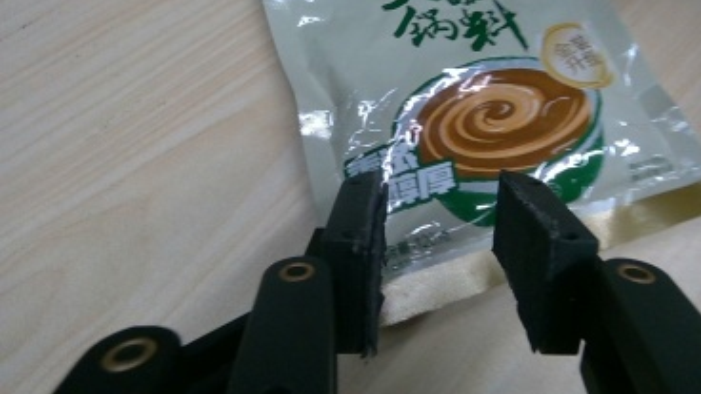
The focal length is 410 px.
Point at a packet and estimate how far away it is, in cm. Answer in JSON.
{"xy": [467, 69], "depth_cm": 13.8}
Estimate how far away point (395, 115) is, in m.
0.132
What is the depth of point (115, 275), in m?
0.125
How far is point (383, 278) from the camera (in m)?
0.117
